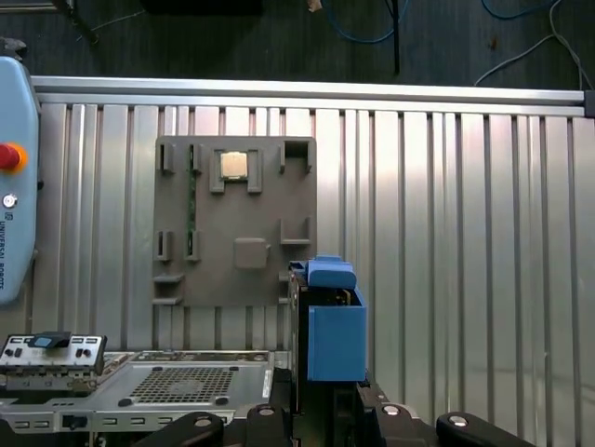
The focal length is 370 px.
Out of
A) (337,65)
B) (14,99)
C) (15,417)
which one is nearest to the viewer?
(15,417)

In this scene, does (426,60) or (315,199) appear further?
(426,60)

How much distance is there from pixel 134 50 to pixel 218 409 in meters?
1.38

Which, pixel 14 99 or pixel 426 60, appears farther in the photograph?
pixel 426 60

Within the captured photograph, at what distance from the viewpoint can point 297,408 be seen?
0.424 feet

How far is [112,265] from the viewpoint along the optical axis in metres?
0.47

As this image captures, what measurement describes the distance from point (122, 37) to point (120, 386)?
1.35 m

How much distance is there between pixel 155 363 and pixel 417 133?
0.43m

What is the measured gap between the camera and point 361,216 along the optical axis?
1.582ft

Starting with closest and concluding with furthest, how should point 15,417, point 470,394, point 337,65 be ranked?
point 15,417
point 470,394
point 337,65

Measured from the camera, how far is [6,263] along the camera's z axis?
1.393 ft

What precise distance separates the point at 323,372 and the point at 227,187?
0.37m

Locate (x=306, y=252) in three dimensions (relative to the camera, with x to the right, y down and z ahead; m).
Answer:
(0.011, 0.032, 0.470)

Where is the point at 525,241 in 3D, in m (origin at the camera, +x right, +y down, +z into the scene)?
(0.307, 0.019, 0.490)

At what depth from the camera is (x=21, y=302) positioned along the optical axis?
1.507ft

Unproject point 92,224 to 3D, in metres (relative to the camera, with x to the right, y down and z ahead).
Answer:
(-0.262, -0.004, 0.466)

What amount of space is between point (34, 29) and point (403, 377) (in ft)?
5.33

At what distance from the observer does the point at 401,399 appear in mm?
474

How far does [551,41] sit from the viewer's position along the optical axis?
1365 millimetres

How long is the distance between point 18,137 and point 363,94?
428 millimetres

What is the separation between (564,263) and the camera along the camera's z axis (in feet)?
1.61

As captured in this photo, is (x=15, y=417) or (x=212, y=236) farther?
(x=212, y=236)

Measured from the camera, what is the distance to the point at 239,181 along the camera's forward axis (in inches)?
18.41
